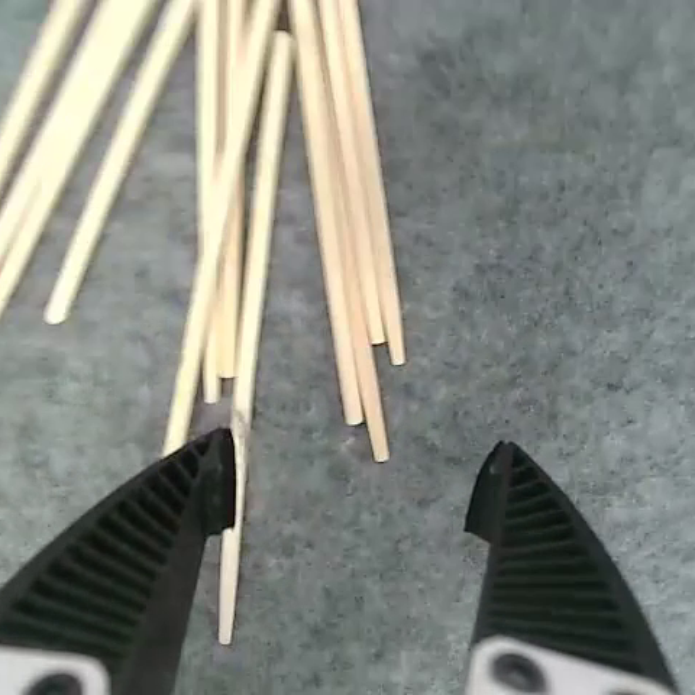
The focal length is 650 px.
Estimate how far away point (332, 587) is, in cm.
22.8
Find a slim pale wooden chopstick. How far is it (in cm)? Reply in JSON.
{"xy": [275, 107], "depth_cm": 18.6}
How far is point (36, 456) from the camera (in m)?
0.21
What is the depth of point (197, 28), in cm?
18.4
